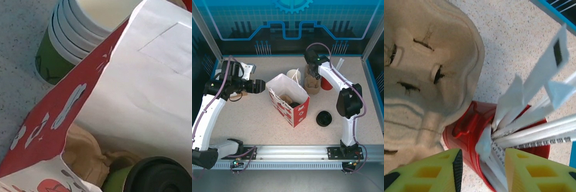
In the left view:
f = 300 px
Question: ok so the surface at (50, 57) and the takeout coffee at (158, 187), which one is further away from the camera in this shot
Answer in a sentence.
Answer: The surface at (50, 57) is farther.

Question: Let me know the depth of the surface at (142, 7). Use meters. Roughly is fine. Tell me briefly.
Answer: Depth: 0.19 meters.

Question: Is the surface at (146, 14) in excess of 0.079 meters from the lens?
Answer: Yes.

